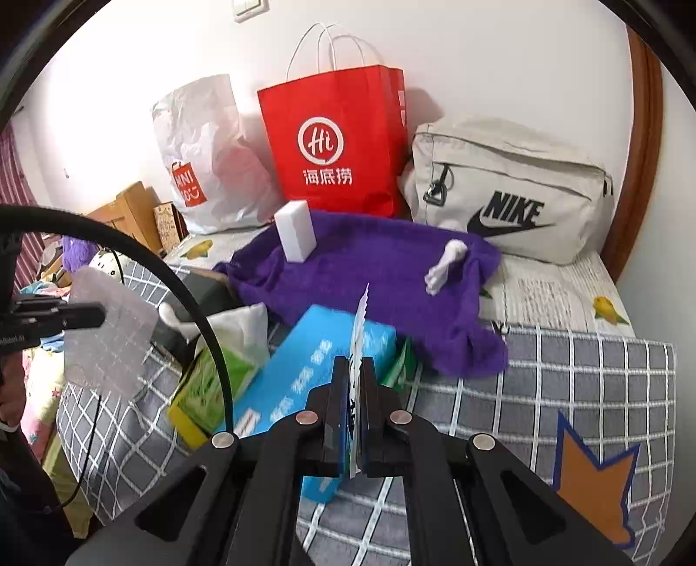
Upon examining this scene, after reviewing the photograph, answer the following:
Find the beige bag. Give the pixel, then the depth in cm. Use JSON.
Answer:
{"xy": [509, 187], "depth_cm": 30.6}

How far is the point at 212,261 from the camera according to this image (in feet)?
1.478

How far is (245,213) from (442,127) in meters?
0.390

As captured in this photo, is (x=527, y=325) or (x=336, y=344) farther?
(x=527, y=325)

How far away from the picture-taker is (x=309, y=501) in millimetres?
167

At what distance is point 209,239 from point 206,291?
0.295m

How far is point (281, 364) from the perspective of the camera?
208 millimetres

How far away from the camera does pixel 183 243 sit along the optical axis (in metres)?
0.534

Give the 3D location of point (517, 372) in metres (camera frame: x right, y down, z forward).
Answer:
(0.163, 0.077, 0.223)

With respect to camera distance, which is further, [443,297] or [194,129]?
[194,129]

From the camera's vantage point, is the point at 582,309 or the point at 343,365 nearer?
the point at 343,365

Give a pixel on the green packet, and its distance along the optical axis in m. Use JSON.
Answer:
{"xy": [209, 382], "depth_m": 0.187}

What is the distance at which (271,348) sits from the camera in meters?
0.291

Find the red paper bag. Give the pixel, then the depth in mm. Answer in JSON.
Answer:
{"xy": [337, 139], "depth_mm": 371}

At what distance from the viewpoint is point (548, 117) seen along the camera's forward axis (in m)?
0.308

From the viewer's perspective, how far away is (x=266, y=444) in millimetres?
65

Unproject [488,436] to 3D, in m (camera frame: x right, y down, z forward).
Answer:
(0.041, 0.044, 0.067)

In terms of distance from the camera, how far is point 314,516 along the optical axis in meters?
0.157

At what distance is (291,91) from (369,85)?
0.436ft

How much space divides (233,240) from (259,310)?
28.3 centimetres
